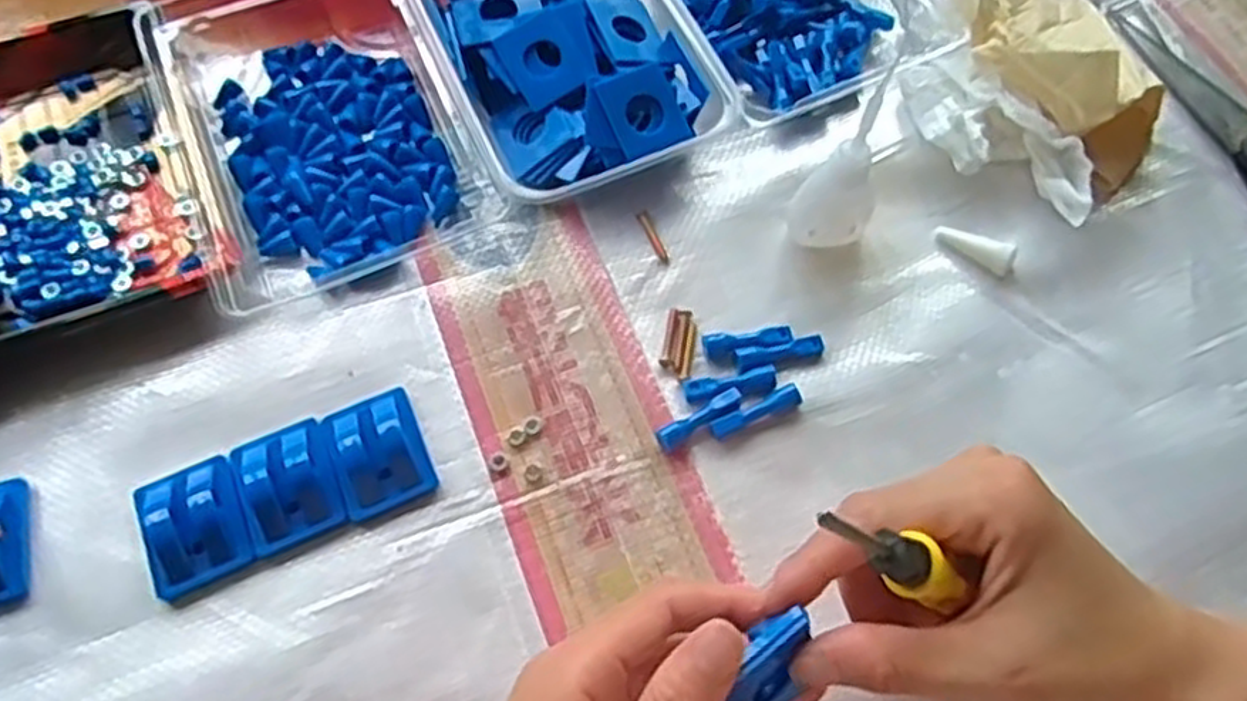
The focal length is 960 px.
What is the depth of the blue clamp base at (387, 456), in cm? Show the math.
Opposite edges: (360, 402), (399, 511)
True size ≈ 4.4 cm
Size in pixels = sqrt((399 - 360)^2 + (511 - 402)^2) = 116 px
Distance = focal length * true size / size in pixels = 960 * 4.4 / 116 = 36.4 cm
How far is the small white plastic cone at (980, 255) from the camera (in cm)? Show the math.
Opposite edges: (935, 241), (1016, 262)
True size ≈ 3.6 cm
Size in pixels = sqrt((1016 - 935)^2 + (262 - 241)^2) = 84 px
Distance = focal length * true size / size in pixels = 960 * 3.6 / 84 = 41.1 cm
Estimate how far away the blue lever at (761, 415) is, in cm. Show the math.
Opposite edges: (712, 436), (800, 392)
True size ≈ 3.9 cm
Size in pixels = sqrt((800 - 712)^2 + (436 - 392)^2) = 98 px
Distance = focal length * true size / size in pixels = 960 * 3.9 / 98 = 38.2 cm
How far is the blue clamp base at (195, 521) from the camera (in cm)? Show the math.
Opposite edges: (178, 471), (210, 587)
True size ≈ 4.4 cm
Size in pixels = sqrt((210 - 178)^2 + (587 - 471)^2) = 120 px
Distance = focal length * true size / size in pixels = 960 * 4.4 / 120 = 35.2 cm
